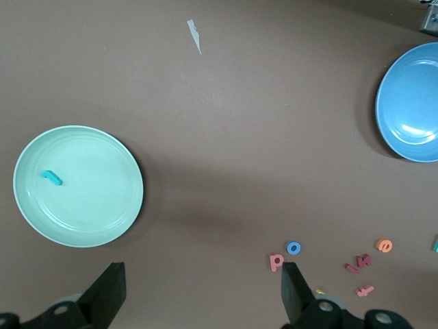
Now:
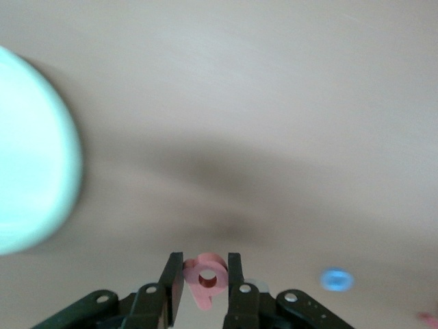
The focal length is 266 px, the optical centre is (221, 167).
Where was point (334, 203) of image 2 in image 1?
[287, 202]
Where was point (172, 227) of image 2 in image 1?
[195, 223]
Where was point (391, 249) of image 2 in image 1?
[322, 226]
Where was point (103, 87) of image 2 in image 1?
[154, 146]
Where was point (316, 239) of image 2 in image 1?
[279, 223]
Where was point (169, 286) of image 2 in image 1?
on the gripper
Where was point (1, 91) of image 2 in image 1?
[99, 153]
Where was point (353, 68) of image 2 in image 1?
[288, 127]
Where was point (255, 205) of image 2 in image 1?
[242, 206]
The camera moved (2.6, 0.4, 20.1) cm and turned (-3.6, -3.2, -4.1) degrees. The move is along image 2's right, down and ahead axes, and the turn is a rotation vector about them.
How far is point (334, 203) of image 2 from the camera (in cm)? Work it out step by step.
Same point in image 1: (287, 202)
Lens distortion: small
Without the rotation = (287, 202) rotated by (3.6, 3.2, 4.1) degrees = (300, 191)
Parallax in x = 300 - 334 = -34 px
Pixels from centre = 300 - 221 = 79 px
Depth = (focal length · move right - pixels from centre · move ahead) / parallax = (266 · 2.6 - 79 · 20.1) / (-34) = (691.6 - 1587.9) / (-34) = -896.3 / (-34) = 26.4 cm
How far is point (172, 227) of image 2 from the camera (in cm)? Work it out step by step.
Same point in image 1: (195, 223)
Lens distortion: small
Without the rotation = (195, 223) rotated by (3.6, 3.2, 4.1) degrees = (207, 204)
Parallax in x = 207 - 172 = 35 px
Pixels from centre = 207 - 221 = -14 px
Depth = (focal length · move right - pixels from centre · move ahead) / parallax = (266 · 2.6 - (-14) · 20.1) / 35 = (691.6 - (-281.4)) / 35 = 973 / 35 = 27.8 cm
